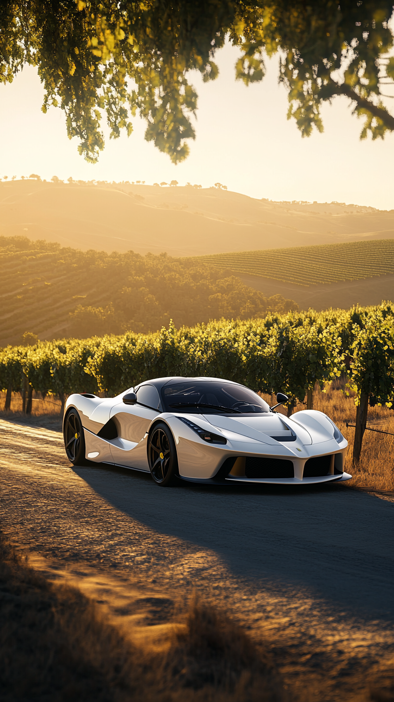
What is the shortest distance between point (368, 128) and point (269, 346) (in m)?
9.63

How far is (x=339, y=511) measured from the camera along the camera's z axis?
6.79m

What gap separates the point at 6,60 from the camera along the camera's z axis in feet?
33.5

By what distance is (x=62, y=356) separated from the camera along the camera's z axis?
2530cm

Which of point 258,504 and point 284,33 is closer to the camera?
point 284,33

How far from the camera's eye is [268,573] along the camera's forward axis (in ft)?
14.5

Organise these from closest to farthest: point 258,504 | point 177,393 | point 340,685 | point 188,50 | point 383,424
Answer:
point 340,685, point 188,50, point 258,504, point 177,393, point 383,424

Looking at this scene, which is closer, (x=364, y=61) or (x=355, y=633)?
(x=355, y=633)

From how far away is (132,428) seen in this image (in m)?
8.95

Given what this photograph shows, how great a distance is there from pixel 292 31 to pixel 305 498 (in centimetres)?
506

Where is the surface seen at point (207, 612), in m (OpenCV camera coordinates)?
(0.05, 1.36, 3.23)

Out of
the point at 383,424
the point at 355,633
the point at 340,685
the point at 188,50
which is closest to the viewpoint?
the point at 340,685

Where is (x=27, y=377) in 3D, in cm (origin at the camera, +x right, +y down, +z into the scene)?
(-743, 115, 2717)

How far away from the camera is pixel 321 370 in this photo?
15.1 meters

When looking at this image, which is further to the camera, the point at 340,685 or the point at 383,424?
the point at 383,424

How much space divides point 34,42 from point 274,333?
9.39 metres

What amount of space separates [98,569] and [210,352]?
12.9 meters

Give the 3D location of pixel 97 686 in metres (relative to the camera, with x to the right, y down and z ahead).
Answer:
(-0.41, 1.37, 2.53)

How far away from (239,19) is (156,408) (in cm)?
493

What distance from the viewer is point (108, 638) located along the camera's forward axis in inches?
115

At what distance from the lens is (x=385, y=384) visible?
35.8 feet

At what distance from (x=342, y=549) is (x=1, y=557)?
8.90 ft

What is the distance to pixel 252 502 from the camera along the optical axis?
718 centimetres
